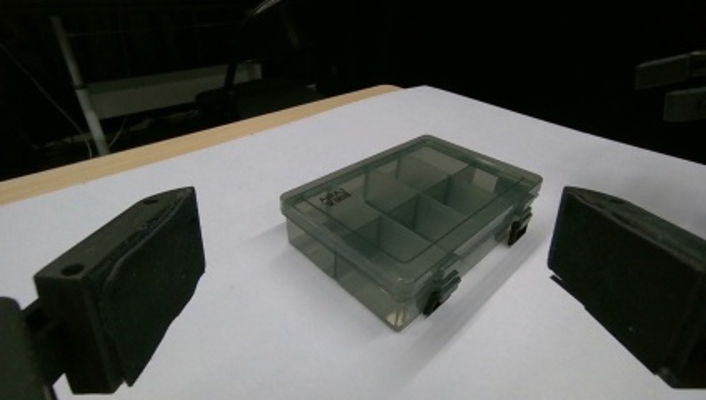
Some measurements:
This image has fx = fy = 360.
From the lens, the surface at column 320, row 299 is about 10.4 inches away.
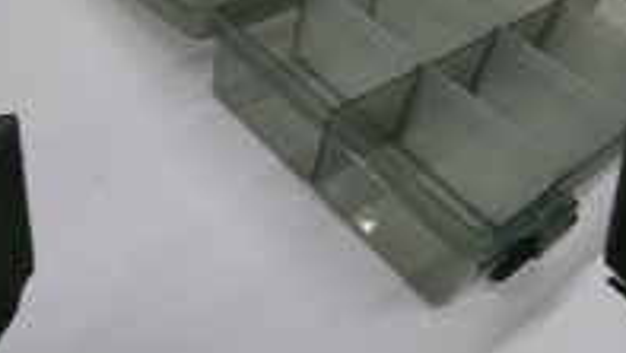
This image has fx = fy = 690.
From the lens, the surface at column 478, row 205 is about 10.3 inches away.
